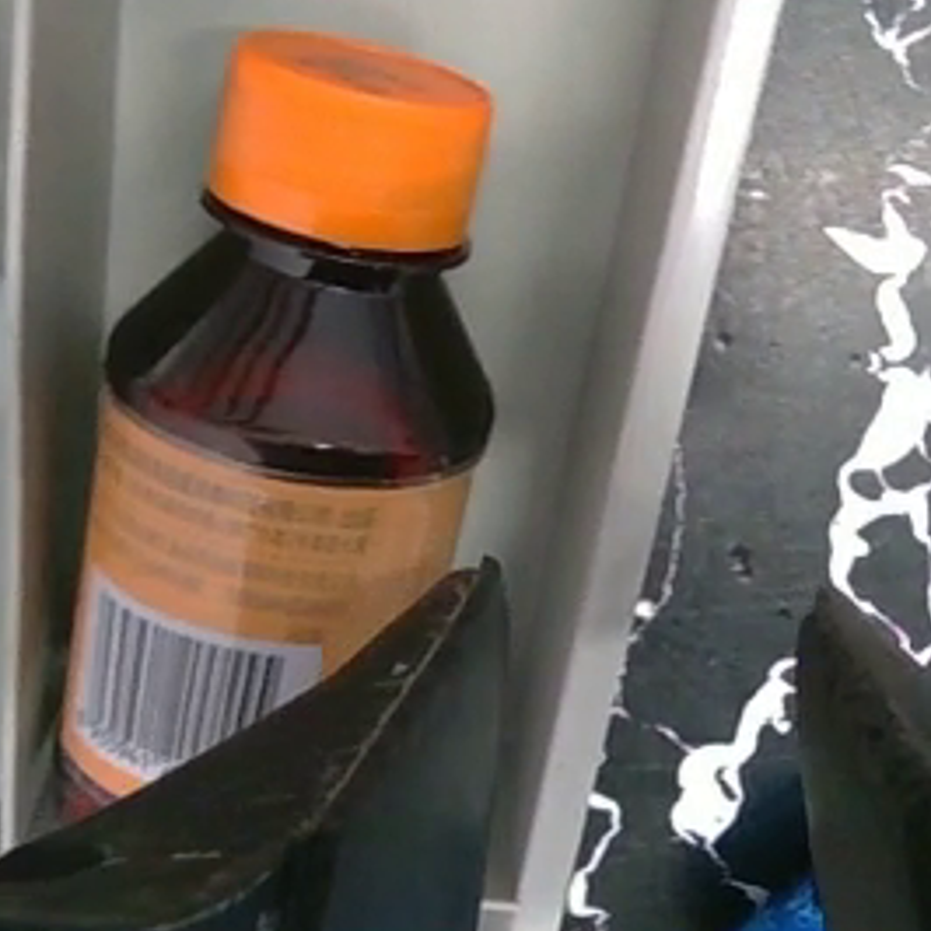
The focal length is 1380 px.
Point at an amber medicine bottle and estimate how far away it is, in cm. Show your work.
Location: (292, 432)
Opposite edges: (102, 413), (478, 458)
Apparent span = sqrt((478 - 102)^2 + (458 - 413)^2) = 379 px
True span ≈ 4.1 cm
Depth = focal length * true span / apparent span = 1380 * 4.1 / 379 = 14.9 cm
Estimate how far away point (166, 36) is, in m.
0.163
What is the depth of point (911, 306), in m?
0.190
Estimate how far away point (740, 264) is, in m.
0.185
